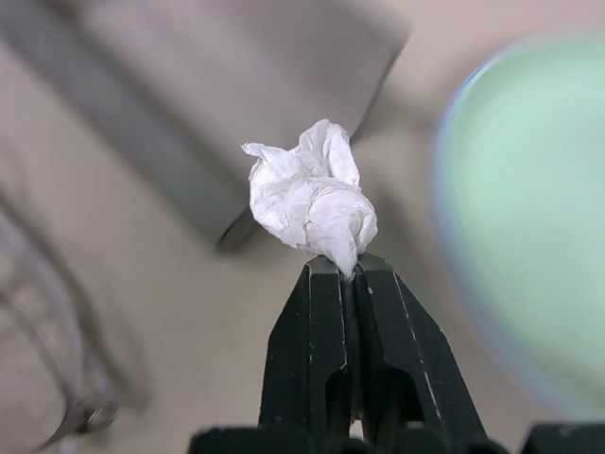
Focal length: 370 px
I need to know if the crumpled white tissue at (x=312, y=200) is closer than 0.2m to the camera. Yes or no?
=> Yes
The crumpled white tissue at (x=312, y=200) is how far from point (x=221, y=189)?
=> 0.055m
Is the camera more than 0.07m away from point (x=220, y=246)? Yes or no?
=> Yes
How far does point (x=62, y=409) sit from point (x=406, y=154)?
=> 0.178m
